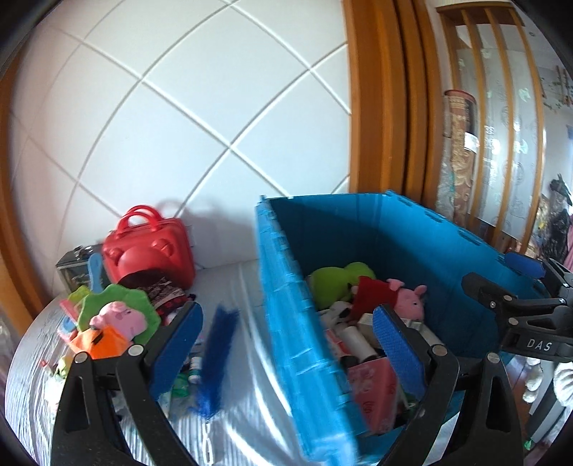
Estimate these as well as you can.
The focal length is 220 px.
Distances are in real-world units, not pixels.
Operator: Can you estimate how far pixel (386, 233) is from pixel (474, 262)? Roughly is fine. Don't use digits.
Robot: Three hundred nineteen millimetres.
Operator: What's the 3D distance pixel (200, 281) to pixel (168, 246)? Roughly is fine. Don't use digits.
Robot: Two hundred five millimetres.
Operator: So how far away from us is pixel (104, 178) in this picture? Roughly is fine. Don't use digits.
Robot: Five hundred forty-five millimetres.
